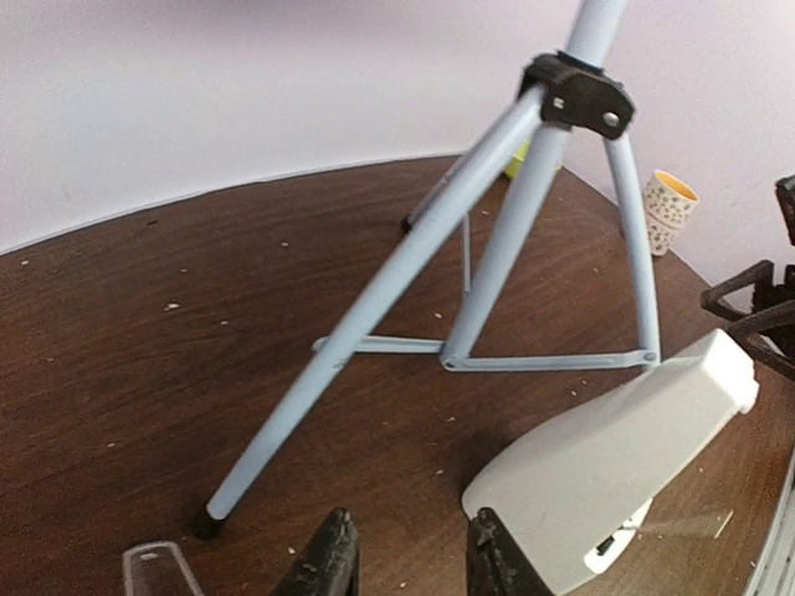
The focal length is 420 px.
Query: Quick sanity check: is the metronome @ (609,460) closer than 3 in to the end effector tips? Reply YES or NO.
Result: NO
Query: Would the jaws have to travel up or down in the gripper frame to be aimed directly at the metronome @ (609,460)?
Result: down
